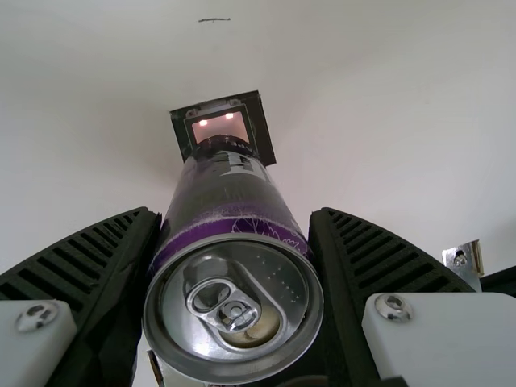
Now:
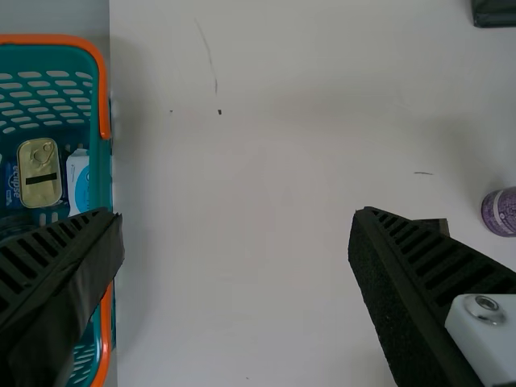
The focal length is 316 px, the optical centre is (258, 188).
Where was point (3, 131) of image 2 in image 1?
out of view
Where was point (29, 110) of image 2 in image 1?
out of view
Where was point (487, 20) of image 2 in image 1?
out of view
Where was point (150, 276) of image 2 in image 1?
out of view
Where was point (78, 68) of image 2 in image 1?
out of view
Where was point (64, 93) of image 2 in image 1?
out of view
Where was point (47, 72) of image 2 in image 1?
out of view
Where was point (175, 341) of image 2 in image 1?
out of view
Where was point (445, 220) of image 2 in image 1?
[257, 93]
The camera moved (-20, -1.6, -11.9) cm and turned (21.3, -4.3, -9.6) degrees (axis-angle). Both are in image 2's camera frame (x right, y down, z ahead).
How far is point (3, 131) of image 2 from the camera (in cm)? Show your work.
In image 1: out of view, so can't triangulate
Depth by eye ~ 46.6 cm
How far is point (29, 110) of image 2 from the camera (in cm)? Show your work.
In image 1: out of view, so can't triangulate
Depth by eye ~ 44.2 cm
